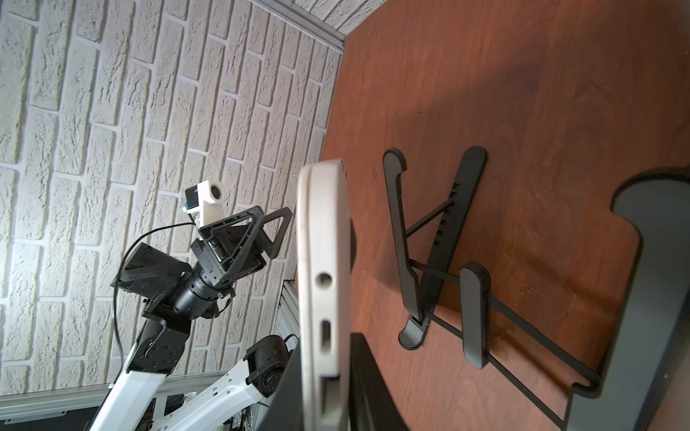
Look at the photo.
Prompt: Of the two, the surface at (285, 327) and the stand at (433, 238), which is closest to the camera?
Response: the stand at (433, 238)

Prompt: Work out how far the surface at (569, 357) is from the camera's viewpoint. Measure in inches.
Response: about 7 inches

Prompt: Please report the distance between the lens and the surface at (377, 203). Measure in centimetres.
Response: about 46 centimetres

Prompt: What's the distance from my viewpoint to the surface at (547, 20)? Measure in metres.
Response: about 0.26 metres

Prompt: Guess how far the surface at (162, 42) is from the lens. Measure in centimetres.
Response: about 57 centimetres

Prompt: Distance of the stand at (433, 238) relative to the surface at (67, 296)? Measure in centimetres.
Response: about 81 centimetres

